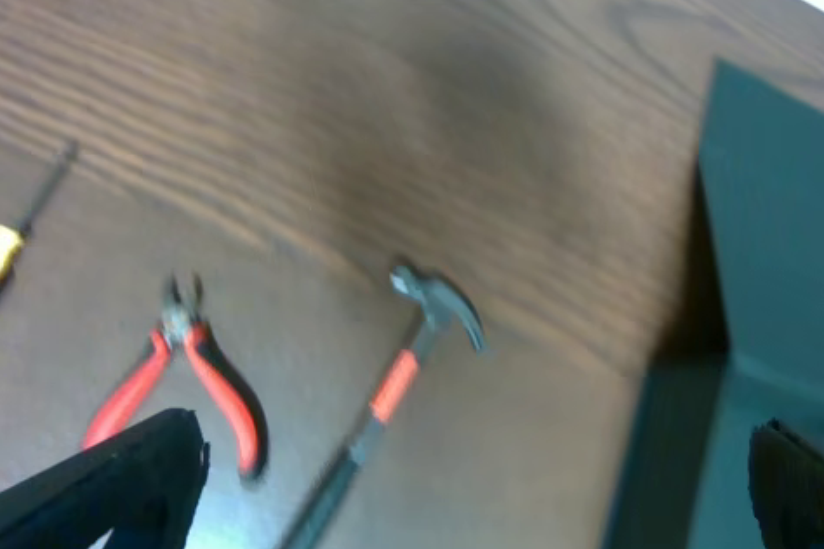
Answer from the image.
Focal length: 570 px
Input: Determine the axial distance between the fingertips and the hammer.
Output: The hammer is 8.0 inches ahead.
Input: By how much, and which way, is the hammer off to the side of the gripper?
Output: I'd say 0.8 inches to the left.
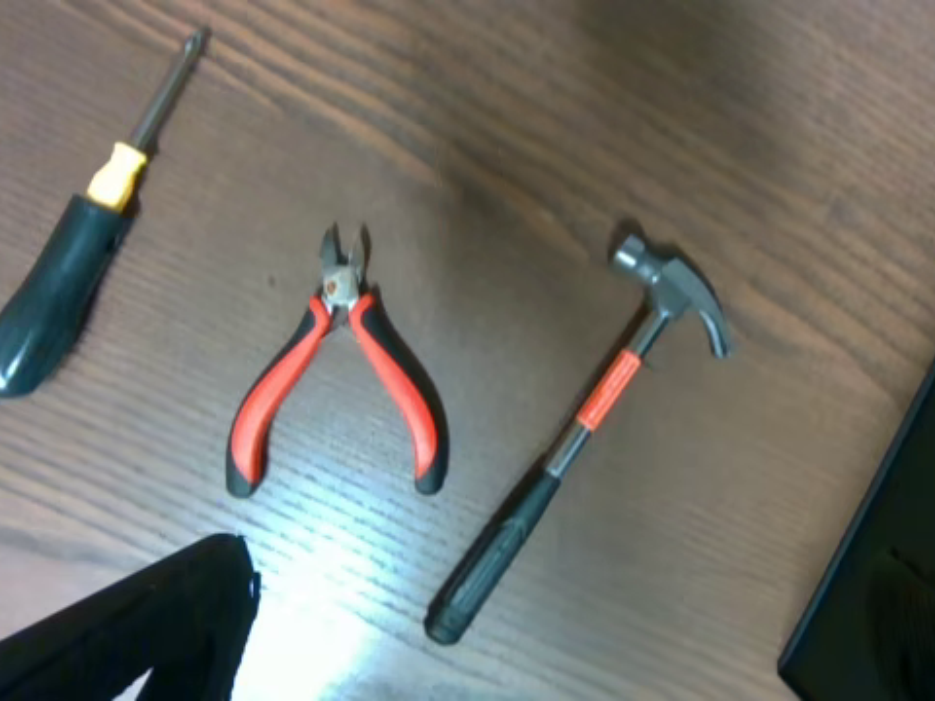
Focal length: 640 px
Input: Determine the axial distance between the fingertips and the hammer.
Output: The hammer is 7.0 inches ahead.
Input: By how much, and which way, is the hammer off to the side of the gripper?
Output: I'd say 1.9 inches to the right.
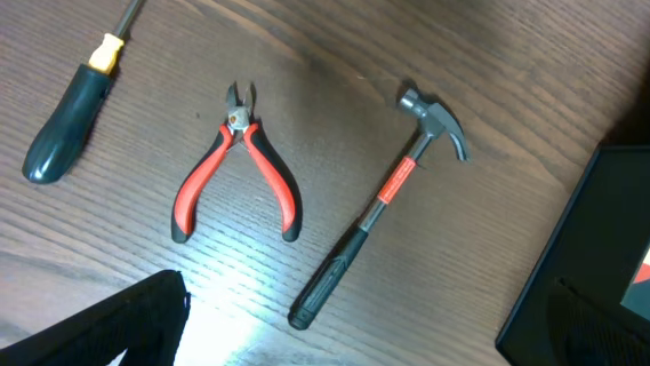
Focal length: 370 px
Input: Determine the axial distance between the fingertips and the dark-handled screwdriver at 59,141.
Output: The dark-handled screwdriver at 59,141 is 5.1 inches ahead.
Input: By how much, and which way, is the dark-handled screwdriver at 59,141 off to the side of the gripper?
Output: I'd say 7.2 inches to the left.
